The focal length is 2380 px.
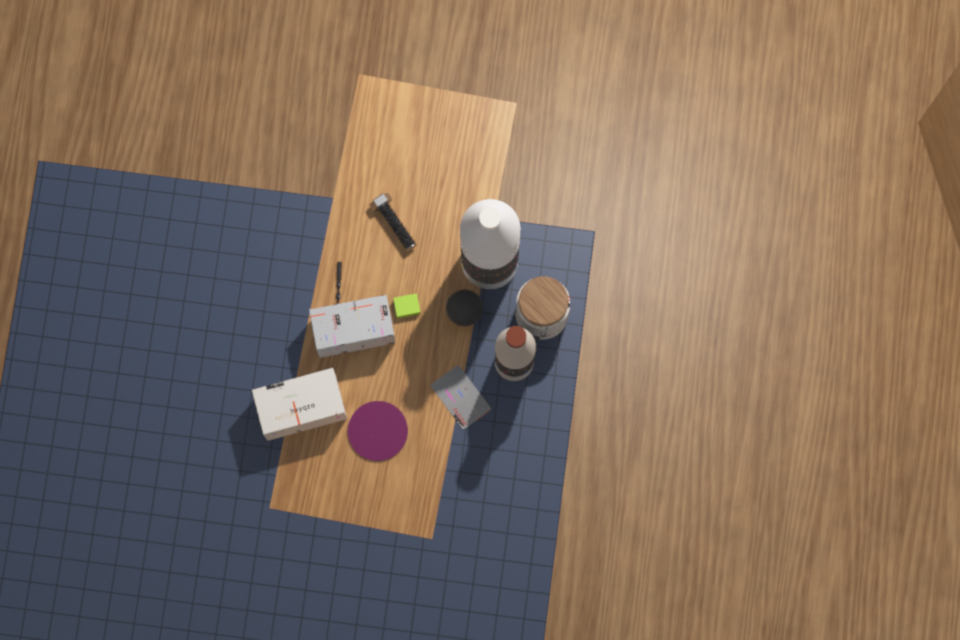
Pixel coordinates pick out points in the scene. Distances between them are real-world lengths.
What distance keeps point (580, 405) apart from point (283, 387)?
101.0 cm

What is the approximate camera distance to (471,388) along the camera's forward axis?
3.654m

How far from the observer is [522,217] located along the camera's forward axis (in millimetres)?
4531

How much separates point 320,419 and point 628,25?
4.438ft

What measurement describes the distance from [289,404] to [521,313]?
374 millimetres

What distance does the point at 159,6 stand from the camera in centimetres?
460.6

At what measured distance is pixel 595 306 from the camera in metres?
4.500

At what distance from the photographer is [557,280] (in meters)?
3.684

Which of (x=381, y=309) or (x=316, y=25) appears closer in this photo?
(x=381, y=309)

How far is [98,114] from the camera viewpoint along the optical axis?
456.9 centimetres

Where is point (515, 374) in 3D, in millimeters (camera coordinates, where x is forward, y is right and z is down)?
(3593, 54, 82)

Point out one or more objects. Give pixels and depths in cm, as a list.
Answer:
- bolt [392, 220]: 367.7 cm
- box [299, 404]: 357.8 cm

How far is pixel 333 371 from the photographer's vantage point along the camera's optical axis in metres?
3.587

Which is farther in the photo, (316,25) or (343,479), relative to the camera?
(316,25)

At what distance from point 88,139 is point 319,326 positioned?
3.761 feet

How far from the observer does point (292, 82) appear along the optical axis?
180.27 inches

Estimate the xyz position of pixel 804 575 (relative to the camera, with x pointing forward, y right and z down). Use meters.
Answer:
(4.410, 0.600, 0.473)
